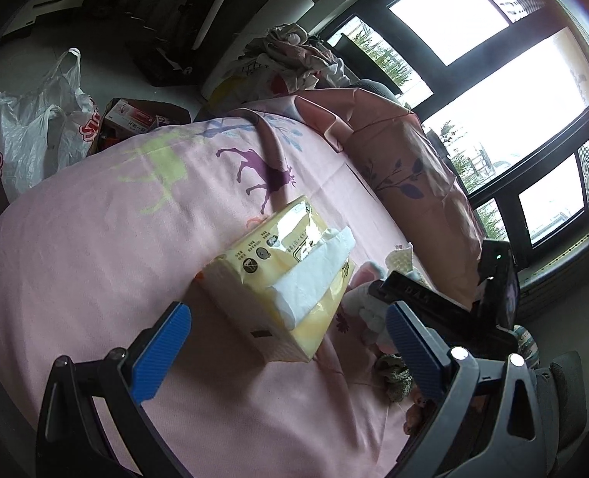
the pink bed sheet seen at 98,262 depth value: 113 mm
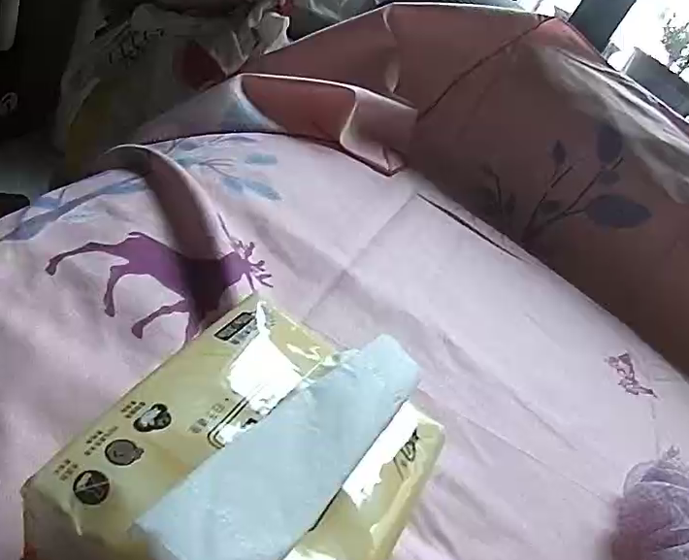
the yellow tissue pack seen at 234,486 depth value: 135 mm
